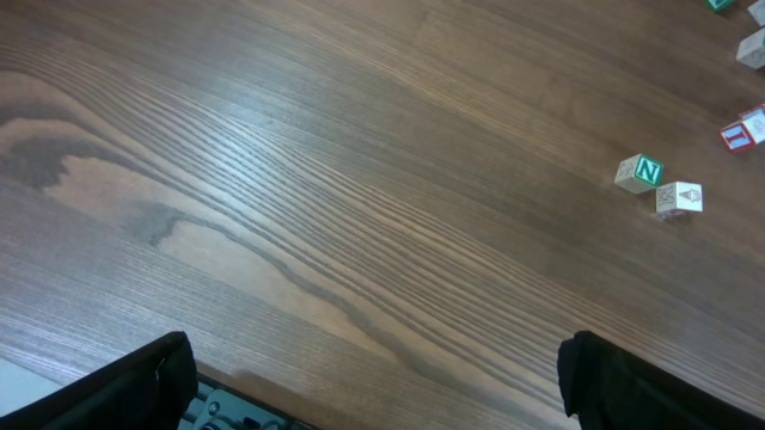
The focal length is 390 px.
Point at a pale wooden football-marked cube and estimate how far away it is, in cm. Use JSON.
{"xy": [638, 173], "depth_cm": 40.9}
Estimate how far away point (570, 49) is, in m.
0.464
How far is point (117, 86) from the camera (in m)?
0.403
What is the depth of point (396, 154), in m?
0.419
